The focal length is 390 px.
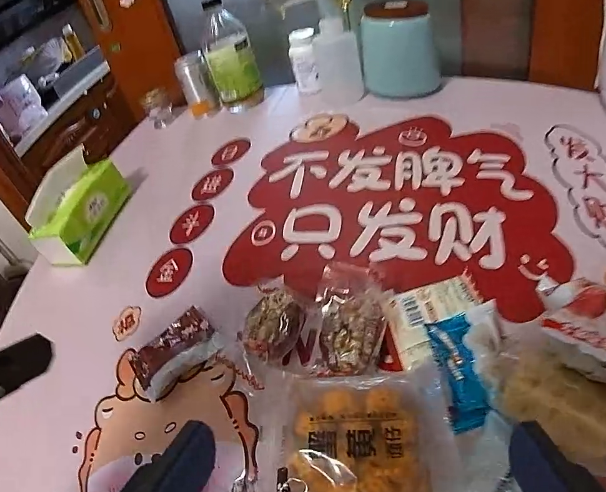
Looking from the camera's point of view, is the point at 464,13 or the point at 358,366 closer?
the point at 358,366

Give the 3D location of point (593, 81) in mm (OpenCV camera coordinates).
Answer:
(443, -298, 446)

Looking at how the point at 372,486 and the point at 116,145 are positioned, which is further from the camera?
the point at 116,145

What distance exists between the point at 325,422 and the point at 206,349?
13.4cm

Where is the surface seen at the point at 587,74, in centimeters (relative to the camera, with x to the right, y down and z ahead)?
(43.1, -30.6, 44.5)

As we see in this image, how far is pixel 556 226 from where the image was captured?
0.968 feet

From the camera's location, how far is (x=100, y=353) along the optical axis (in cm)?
32.9

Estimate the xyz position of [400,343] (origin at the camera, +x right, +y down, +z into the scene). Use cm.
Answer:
(6.6, 6.6, 24.9)

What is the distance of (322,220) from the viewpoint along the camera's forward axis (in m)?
0.365

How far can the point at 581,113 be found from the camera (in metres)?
0.413

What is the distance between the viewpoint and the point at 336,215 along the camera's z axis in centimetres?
36.4

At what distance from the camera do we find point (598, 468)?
138 millimetres

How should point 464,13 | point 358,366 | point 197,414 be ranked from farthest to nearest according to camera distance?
point 464,13, point 197,414, point 358,366

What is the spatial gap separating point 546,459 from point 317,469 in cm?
13.6

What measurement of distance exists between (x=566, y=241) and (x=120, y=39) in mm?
788

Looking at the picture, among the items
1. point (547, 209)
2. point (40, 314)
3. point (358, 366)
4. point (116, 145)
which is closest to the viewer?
point (358, 366)

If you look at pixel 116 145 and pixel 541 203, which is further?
pixel 116 145

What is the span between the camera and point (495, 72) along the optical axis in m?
0.539

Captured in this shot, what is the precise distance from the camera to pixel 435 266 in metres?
0.297

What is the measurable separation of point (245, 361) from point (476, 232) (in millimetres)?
224

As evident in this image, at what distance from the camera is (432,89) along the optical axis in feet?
1.599

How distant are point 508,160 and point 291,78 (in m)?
0.402

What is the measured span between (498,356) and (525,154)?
0.904 ft
